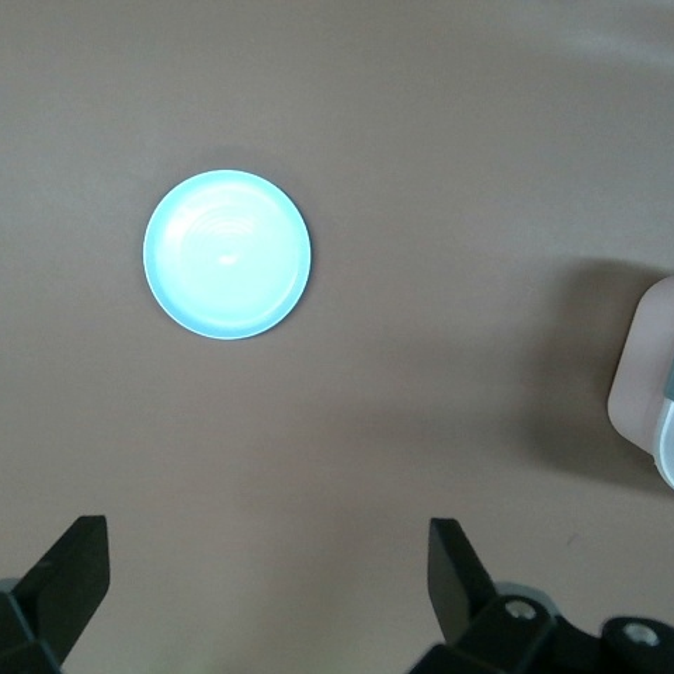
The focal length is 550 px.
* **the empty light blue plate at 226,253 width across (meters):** 0.184
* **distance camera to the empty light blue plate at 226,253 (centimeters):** 60.9
